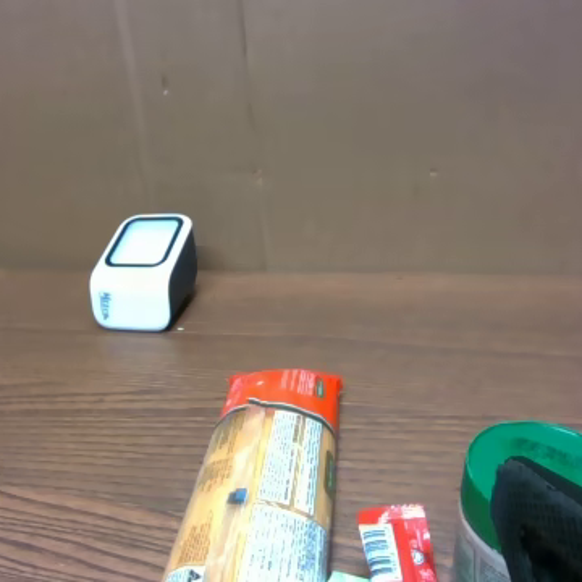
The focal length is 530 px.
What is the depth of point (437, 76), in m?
0.512
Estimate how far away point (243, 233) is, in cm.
64.6
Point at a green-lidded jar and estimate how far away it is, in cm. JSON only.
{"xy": [579, 458], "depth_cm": 22.4}
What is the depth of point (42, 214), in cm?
72.2
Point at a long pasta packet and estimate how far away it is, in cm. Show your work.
Pixel: (265, 484)
Endpoints: (199, 472), (336, 484)
Span in pixels = sqrt((336 - 199)**2 + (484 - 472)**2) = 138 px
True span ~ 8.2 cm
Depth = focal length * true span / span in pixels = 530 * 8.2 / 138 = 31.5 cm
